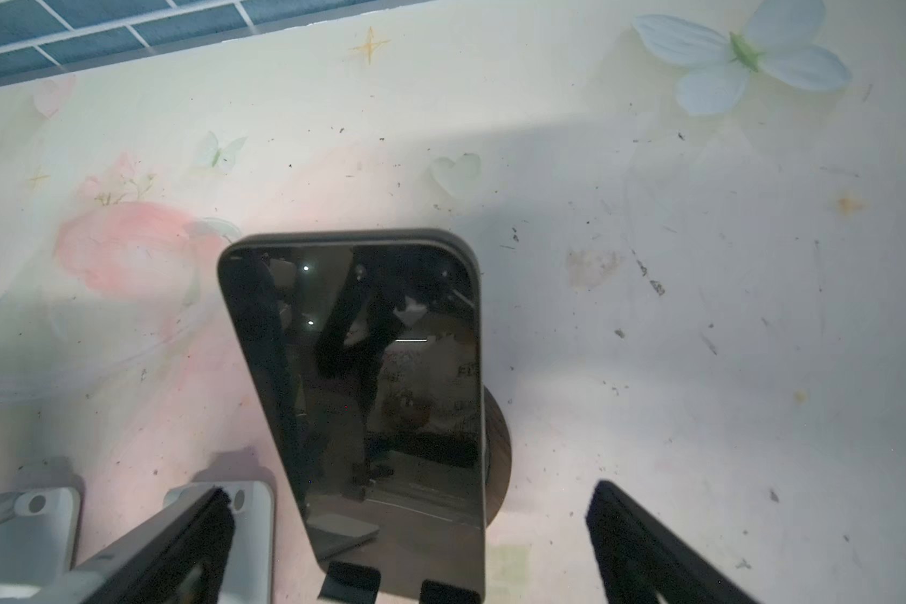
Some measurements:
Answer farther or closer: relative to the camera, which way must the round black stand near <496, 448> move to reach the dark glossy phone near <370, 384>?
Options: closer | farther
closer

In this photo, is the gripper on the left or the right side of the round black stand near <496, 448>?
Options: right | left
left

As seen in this image, should the gripper go down or up to get clear of the dark glossy phone near <370, 384>?
Options: down | up
down

